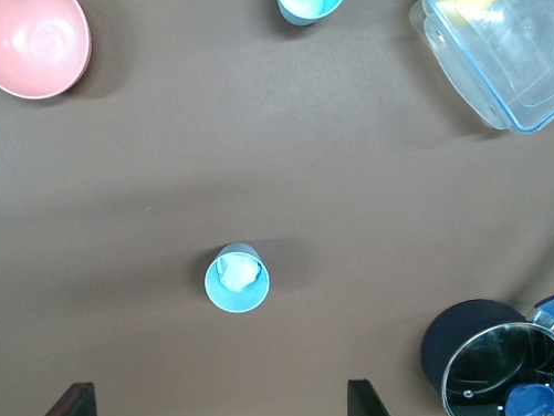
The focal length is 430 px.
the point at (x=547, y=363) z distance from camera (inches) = 21.9
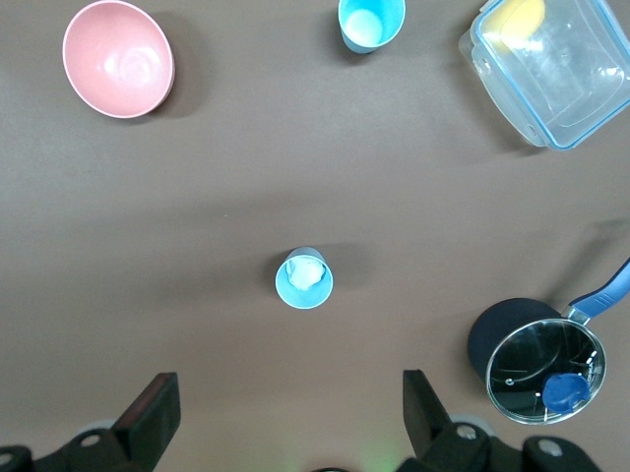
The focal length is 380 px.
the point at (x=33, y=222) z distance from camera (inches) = 22.6
